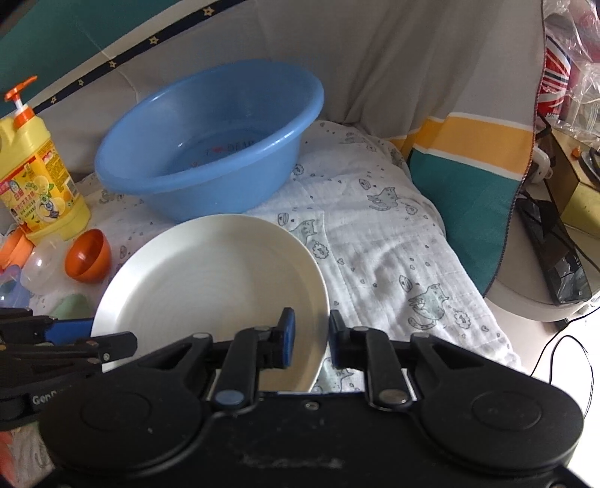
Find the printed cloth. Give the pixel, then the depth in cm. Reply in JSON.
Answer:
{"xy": [375, 225], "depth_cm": 26.3}

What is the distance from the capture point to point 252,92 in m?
0.342

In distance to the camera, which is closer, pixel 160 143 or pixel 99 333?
pixel 99 333

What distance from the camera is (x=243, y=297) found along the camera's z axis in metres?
0.178

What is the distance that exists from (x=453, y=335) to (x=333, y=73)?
0.363 metres

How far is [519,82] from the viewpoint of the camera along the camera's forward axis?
7.12 inches

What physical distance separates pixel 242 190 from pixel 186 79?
24.2cm

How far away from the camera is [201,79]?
0.331 m

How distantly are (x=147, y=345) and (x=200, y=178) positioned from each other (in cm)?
12.7

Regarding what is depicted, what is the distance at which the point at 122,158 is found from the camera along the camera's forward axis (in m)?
0.270

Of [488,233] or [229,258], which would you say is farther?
[488,233]

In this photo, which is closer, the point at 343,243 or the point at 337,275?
the point at 337,275

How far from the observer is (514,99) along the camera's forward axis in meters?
0.194

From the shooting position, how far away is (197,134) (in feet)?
1.246

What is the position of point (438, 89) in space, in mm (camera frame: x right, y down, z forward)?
(180, -221, 316)

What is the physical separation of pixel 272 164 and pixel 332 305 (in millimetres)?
136

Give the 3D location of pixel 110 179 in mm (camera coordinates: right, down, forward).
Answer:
(-185, -62, 202)

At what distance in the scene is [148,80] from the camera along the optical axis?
1.083 ft
